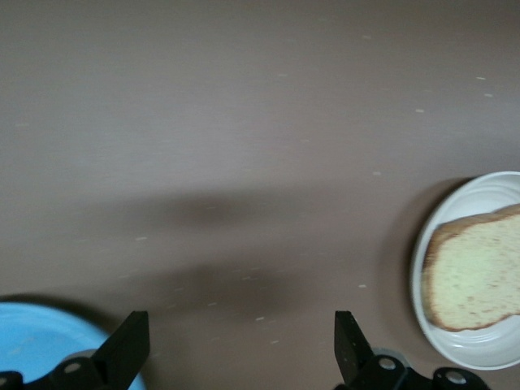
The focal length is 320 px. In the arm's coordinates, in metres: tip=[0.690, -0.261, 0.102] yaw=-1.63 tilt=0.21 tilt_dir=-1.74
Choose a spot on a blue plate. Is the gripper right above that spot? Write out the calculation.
Blue plate: pixel (41, 335)
Spot straight below the gripper: (224, 256)
Error right in the picture: about -0.142 m
Error up in the picture: about -0.044 m
Picture right, in the arm's axes = (cos(yaw), sin(yaw)) = (cos(-1.63), sin(-1.63)) = (-0.059, -0.998)
Picture up, in the arm's axes = (-sin(yaw), cos(yaw)) = (0.998, -0.059)
Move = error right * picture right + error up * picture up = -0.142 * (-0.059, -0.998) + (-0.044) * (0.998, -0.059) = (-0.036, 0.144) m
Target = tip + move = (0.690, -0.261) + (-0.036, 0.144) = (0.654, -0.117) m
Distance to move = sqrt((-0.036)^2 + 0.144^2) = 0.148 m
Lined up (within 0.02 m)? 0.148 >= 0.02, so no
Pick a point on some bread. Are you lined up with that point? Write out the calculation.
Bread: pixel (470, 286)
Spot straight below the gripper: (224, 256)
Error right in the picture: about 0.241 m
Error up in the picture: about -0.047 m
Picture right, in the arm's axes = (cos(yaw), sin(yaw)) = (cos(-1.63), sin(-1.63)) = (-0.059, -0.998)
Picture up, in the arm's axes = (-sin(yaw), cos(yaw)) = (0.998, -0.059)
Move = error right * picture right + error up * picture up = 0.241 * (-0.059, -0.998) + (-0.047) * (0.998, -0.059) = (-0.061, -0.238) m
Target = tip + move = (0.690, -0.261) + (-0.061, -0.238) = (0.629, -0.499) m
Distance to move = sqrt((-0.061)^2 + (-0.238)^2) = 0.246 m
Lined up (within 0.02 m)? 0.246 >= 0.02, so no
